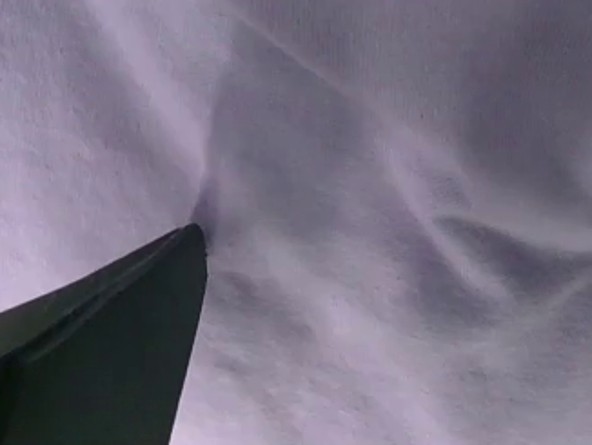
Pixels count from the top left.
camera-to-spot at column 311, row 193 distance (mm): 140
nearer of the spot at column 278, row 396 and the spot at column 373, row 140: spot at column 373, row 140
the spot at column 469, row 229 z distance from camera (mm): 132
